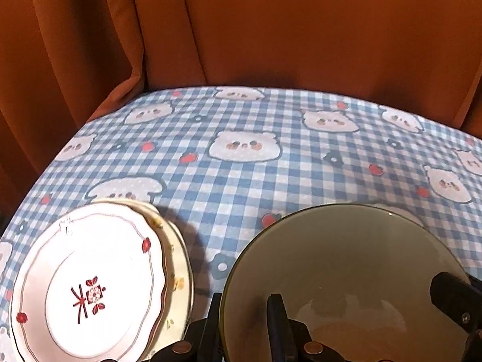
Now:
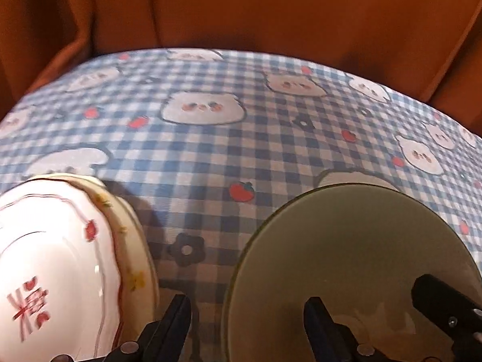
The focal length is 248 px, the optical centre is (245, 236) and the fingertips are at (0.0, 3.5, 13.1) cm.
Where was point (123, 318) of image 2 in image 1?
[163, 309]
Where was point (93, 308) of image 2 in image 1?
[141, 302]
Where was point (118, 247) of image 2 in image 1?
[166, 259]
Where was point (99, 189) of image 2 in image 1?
[154, 214]
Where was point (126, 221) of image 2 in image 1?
[174, 240]
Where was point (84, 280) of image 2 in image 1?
[137, 281]
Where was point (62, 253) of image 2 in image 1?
[122, 260]
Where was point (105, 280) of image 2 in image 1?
[153, 282]
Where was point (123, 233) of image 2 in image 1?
[171, 249]
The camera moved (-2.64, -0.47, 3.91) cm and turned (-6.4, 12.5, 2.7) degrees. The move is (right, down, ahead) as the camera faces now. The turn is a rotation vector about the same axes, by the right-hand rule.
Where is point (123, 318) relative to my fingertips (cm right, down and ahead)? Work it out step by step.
In image 1: (163, 309)
Lens distortion: too large to triangulate
Estimated depth ≈ 11.1 cm
Right of the camera ≈ -6.2 cm
Down from the camera ≈ 4.2 cm
From the fingertips = (right, down, depth) - fingertips = (-6.2, 4.2, 11.1) - (0.0, 3.5, 13.1) = (-6.2, 0.7, -2.0) cm
If I closed now, would that point be between the fingertips? no
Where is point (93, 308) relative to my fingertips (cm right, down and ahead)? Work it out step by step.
In image 1: (141, 302)
Lens distortion: too large to triangulate
Estimated depth ≈ 11.1 cm
Right of the camera ≈ -8.2 cm
Down from the camera ≈ 3.9 cm
From the fingertips = (right, down, depth) - fingertips = (-8.2, 3.9, 11.1) - (0.0, 3.5, 13.1) = (-8.2, 0.4, -2.0) cm
If I closed now, would that point be between the fingertips? no
